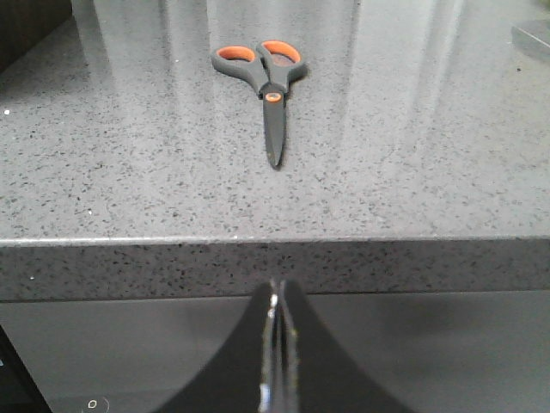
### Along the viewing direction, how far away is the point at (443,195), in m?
0.226 m

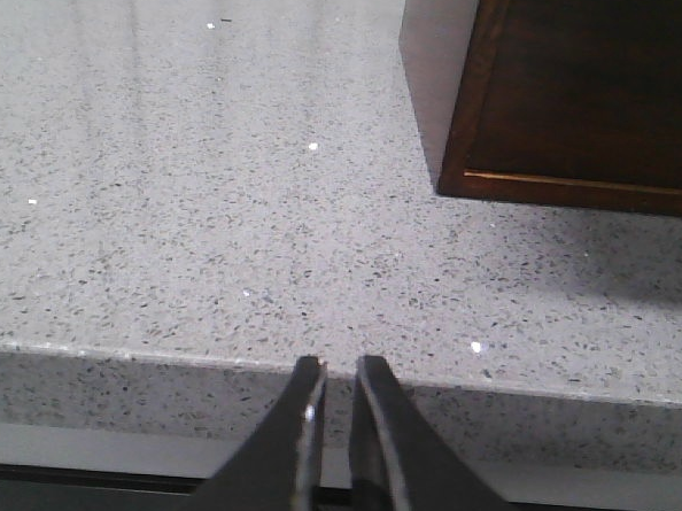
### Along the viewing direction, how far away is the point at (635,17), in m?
0.224 m

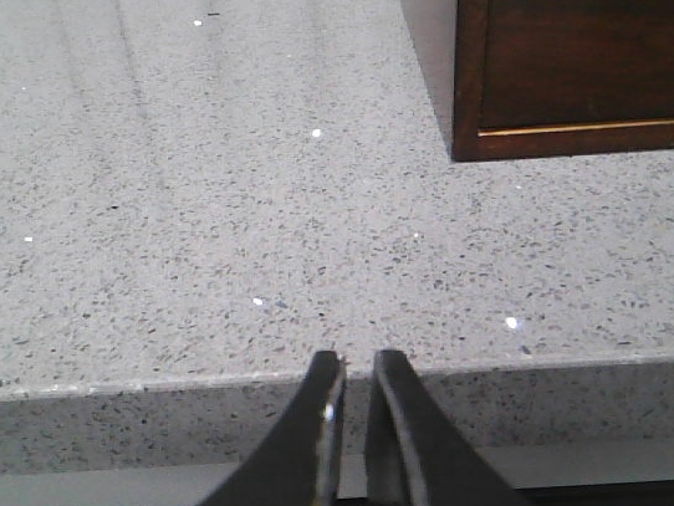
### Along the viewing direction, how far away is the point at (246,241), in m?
0.239 m

